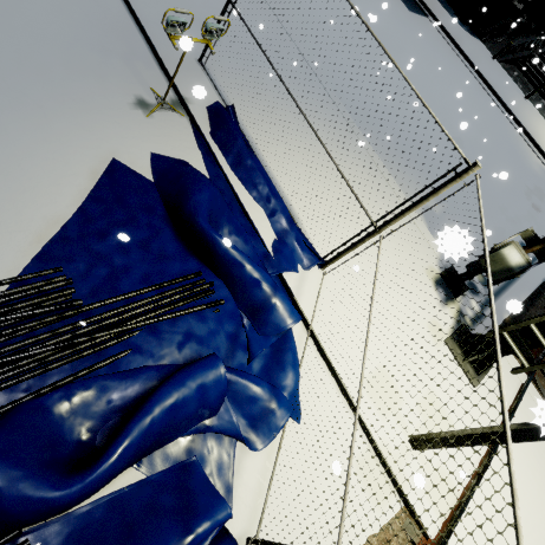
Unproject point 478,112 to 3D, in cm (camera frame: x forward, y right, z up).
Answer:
(1876, 956, 754)

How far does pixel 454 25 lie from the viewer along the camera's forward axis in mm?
23734

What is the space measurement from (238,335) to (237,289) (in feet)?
2.30

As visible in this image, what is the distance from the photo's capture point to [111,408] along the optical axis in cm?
421

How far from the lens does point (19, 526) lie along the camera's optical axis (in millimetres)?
3211

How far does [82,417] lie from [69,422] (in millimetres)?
142

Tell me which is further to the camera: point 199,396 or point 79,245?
point 79,245

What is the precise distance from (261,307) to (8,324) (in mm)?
3357

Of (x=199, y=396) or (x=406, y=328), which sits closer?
(x=199, y=396)

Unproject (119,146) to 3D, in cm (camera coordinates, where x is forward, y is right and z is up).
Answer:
(601, -256, 211)

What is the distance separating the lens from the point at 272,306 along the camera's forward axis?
19.3 feet

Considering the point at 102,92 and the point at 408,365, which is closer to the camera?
the point at 102,92

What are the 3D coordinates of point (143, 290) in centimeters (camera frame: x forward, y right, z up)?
(503, -178, -24)

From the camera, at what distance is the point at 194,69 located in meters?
7.80

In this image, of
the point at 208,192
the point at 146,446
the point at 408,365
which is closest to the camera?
the point at 146,446

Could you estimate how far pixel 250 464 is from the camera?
16.5 feet

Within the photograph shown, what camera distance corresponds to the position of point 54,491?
129 inches

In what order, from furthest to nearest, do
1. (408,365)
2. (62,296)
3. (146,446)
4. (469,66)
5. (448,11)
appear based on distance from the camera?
(448,11) → (469,66) → (408,365) → (62,296) → (146,446)

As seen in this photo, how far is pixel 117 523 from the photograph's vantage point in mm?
3806

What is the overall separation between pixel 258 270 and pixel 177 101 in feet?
13.2

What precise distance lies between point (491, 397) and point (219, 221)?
6.78m

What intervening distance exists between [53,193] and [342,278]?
520 cm

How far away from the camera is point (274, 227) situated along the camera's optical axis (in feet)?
23.0
